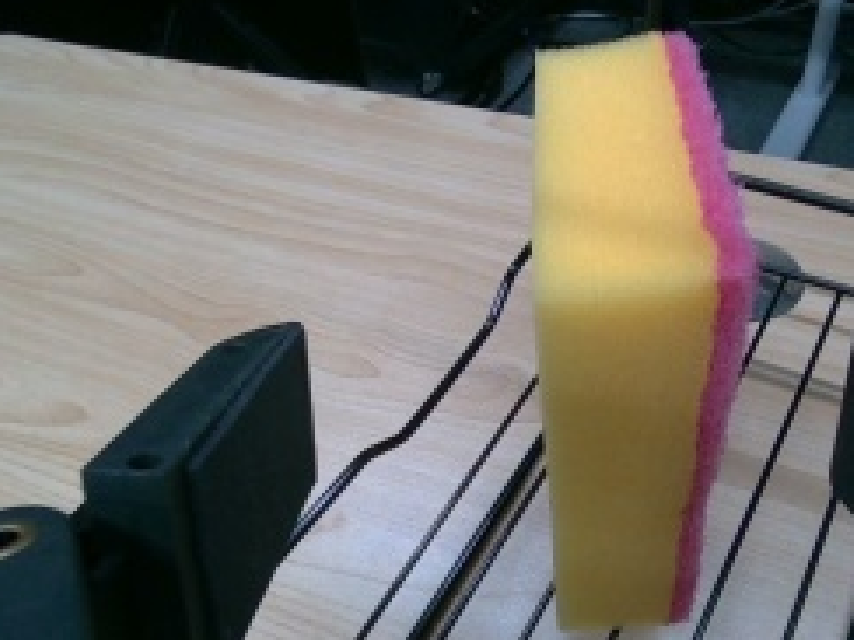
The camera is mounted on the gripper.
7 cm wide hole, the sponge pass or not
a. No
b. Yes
b
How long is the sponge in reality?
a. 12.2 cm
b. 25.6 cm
a
